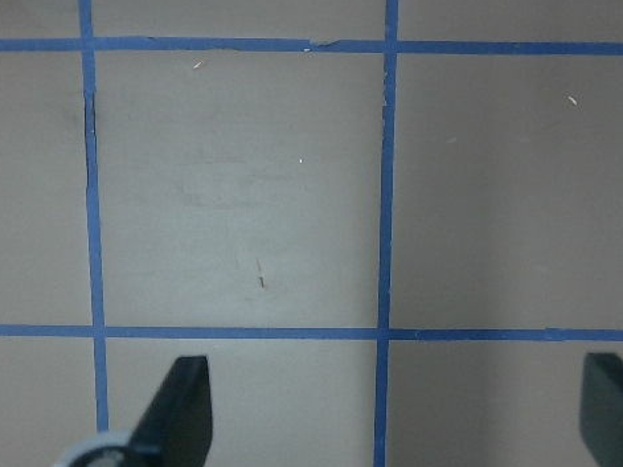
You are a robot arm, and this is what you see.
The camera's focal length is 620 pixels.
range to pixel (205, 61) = 49 centimeters.
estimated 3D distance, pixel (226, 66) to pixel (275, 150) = 8 centimeters.
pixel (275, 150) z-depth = 50 centimeters.
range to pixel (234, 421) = 54 centimeters.
